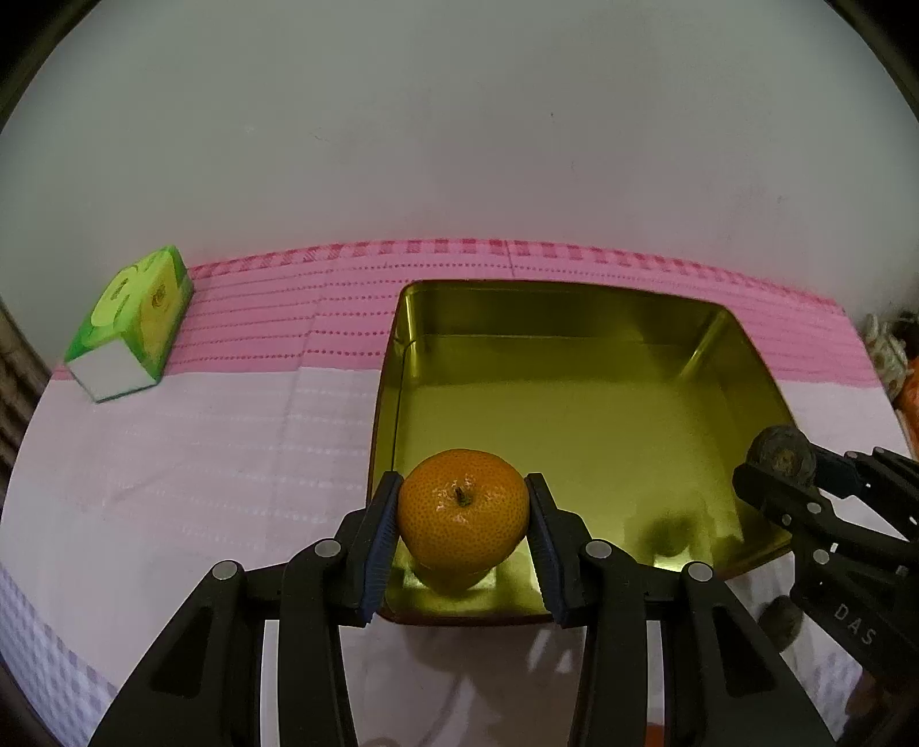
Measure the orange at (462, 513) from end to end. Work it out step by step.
Physical size ~ 3.8 cm
Opposite edges: (397, 503), (527, 523)
Size in pixels = sqrt((527 - 397)**2 + (523 - 503)**2) = 132 px
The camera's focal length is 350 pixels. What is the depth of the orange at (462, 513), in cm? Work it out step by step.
Distance from the camera = focal length * physical size / size in pixels = 350 * 3.8 / 132 = 10.1 cm
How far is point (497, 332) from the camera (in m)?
0.233
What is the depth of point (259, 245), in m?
0.304
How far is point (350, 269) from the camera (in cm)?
28.7
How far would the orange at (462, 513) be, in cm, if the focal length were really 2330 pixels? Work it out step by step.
Distance from the camera = focal length * physical size / size in pixels = 2330 * 3.8 / 132 = 67.1 cm
